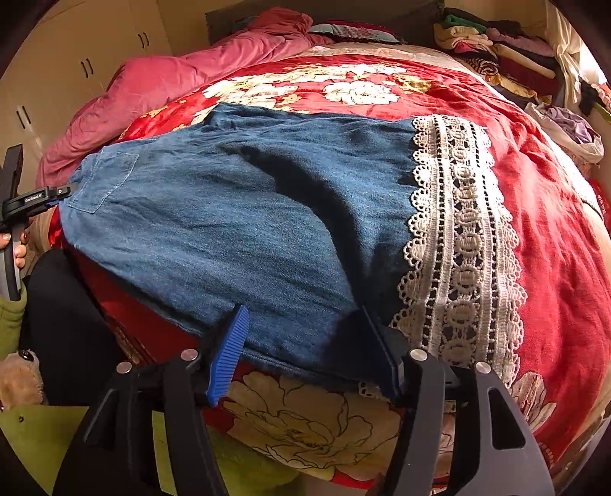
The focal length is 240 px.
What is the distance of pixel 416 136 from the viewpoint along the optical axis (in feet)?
0.482

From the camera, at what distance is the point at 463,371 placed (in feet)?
0.206

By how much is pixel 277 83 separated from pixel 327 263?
37.8 centimetres

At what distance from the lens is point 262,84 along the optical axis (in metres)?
0.347

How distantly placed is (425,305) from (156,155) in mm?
307

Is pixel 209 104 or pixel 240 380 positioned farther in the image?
pixel 209 104

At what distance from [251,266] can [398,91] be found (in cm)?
33.8

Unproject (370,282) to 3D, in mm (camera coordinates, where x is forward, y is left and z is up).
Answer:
(113, -34, -16)

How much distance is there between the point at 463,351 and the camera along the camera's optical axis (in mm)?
83

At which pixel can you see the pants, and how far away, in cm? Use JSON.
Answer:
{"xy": [229, 214], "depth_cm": 15.2}

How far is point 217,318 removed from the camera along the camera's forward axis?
11.9cm

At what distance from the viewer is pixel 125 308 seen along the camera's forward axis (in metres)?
0.158

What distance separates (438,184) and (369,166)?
49mm

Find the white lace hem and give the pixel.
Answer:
(458, 237)

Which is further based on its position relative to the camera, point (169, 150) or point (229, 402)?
point (169, 150)

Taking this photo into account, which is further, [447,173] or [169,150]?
[169,150]

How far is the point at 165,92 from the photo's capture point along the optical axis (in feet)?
1.504

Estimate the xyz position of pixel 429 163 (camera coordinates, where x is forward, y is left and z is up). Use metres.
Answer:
(0.134, -0.085, 0.059)

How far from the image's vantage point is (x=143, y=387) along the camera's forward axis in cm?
5.6
